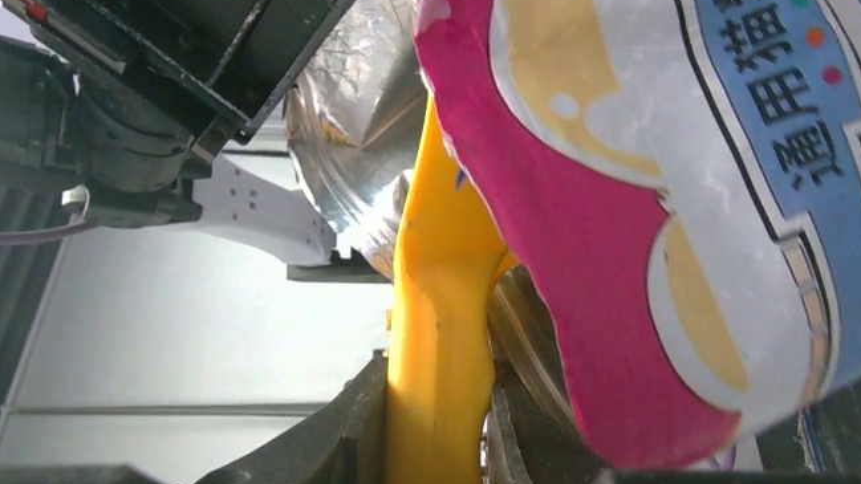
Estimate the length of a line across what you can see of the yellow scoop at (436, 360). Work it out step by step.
True size ≈ 2.2 cm
Edge pixels: (388, 358), (492, 363)
Apparent size = sqrt((492 - 388)^2 + (363 - 358)^2) = 104 px
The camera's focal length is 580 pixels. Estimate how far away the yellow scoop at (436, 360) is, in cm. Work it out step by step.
Depth = focal length * true size / apparent size = 580 * 2.2 / 104 = 12.3 cm
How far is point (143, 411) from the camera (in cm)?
261.1
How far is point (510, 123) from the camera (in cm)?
11.2
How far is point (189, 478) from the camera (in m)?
2.505
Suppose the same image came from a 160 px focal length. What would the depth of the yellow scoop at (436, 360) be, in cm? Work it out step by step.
Depth = focal length * true size / apparent size = 160 * 2.2 / 104 = 3.4 cm
